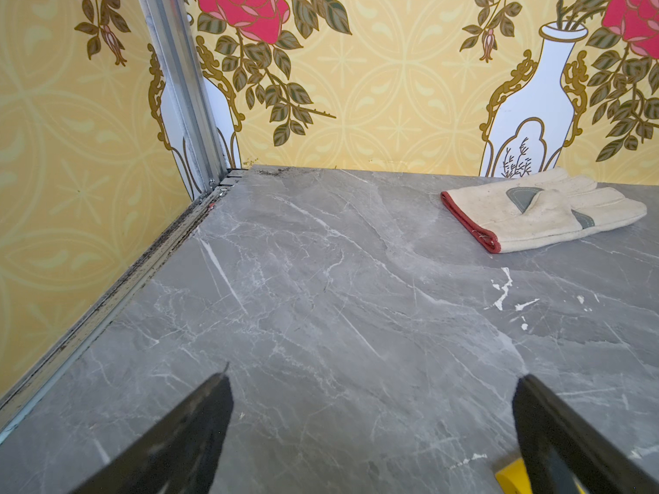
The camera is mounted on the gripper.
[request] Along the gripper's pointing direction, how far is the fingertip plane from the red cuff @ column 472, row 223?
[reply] 26.4 centimeters.
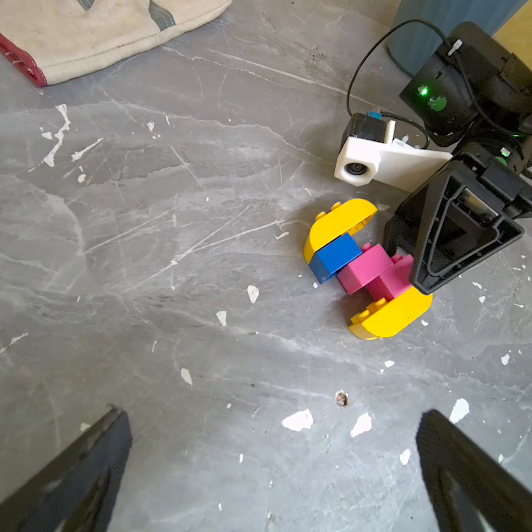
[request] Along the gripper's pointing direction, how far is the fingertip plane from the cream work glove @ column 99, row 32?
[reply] 27.2 centimeters.
